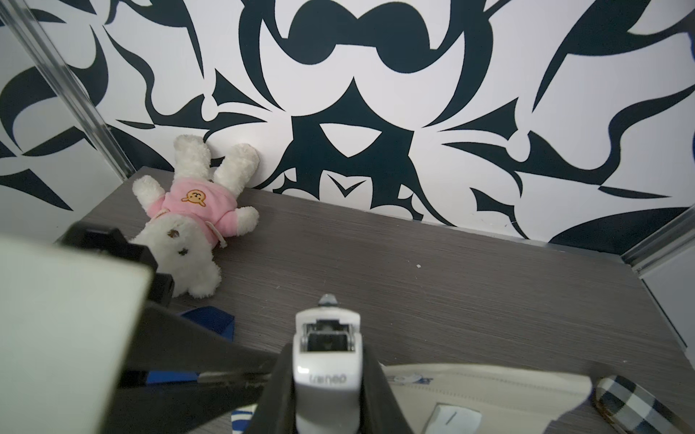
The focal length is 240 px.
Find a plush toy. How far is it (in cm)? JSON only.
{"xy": [194, 214], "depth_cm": 41.5}
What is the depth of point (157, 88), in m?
0.484
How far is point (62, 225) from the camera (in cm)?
55.3
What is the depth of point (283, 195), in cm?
58.1
